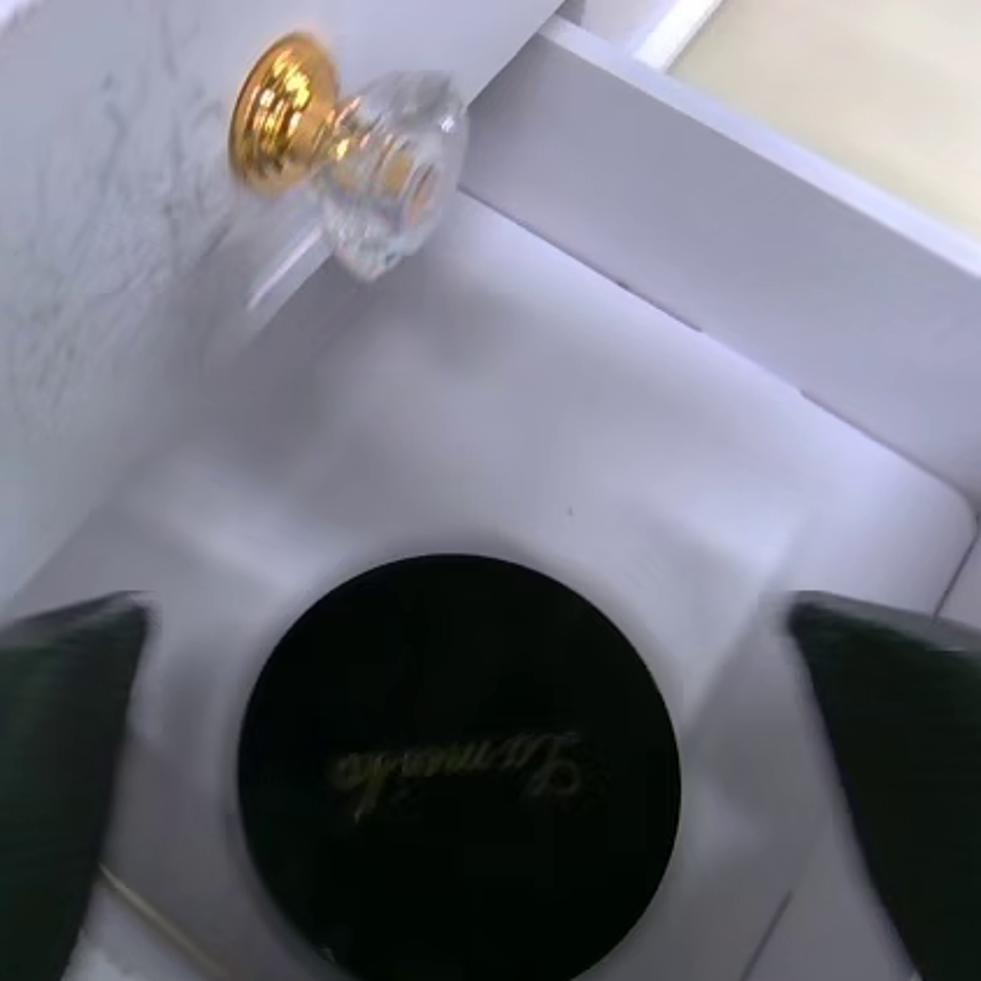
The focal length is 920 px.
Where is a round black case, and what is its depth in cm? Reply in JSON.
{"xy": [459, 777], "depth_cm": 10.6}
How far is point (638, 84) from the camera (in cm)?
13.2
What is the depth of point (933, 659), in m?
0.075
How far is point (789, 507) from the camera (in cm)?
15.0
